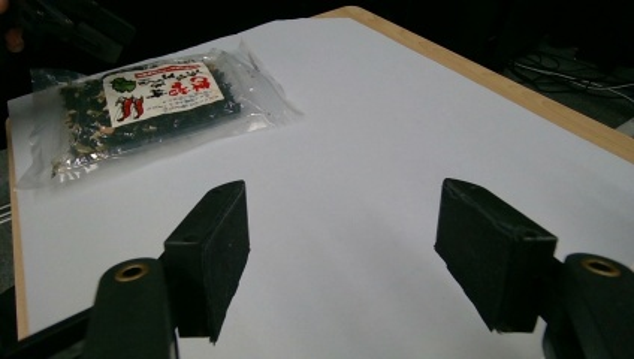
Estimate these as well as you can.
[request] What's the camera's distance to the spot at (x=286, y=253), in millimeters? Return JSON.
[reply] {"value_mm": 260}
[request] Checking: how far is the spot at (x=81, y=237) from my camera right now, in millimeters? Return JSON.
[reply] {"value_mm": 274}
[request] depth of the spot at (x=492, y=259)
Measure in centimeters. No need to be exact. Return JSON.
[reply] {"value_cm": 7}
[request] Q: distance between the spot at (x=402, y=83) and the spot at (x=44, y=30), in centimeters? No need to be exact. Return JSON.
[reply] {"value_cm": 39}
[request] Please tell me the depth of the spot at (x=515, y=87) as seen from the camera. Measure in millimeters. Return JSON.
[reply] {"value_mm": 444}
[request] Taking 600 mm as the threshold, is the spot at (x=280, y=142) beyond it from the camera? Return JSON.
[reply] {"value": false}
